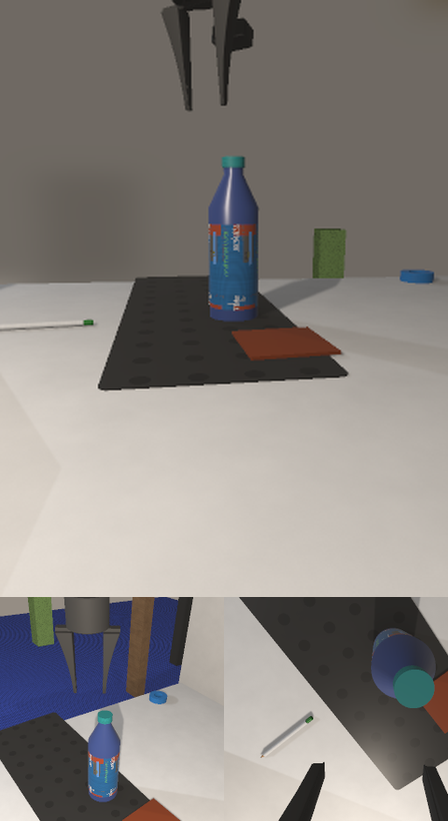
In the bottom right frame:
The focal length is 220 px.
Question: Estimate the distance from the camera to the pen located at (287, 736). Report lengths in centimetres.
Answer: 43.4cm.

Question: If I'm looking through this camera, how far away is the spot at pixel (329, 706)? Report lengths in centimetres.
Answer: 40.4cm.

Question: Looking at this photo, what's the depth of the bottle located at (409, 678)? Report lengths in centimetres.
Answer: 14.7cm.

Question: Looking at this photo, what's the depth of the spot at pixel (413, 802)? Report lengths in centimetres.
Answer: 46.1cm.

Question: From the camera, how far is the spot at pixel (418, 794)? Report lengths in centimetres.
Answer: 45.0cm.

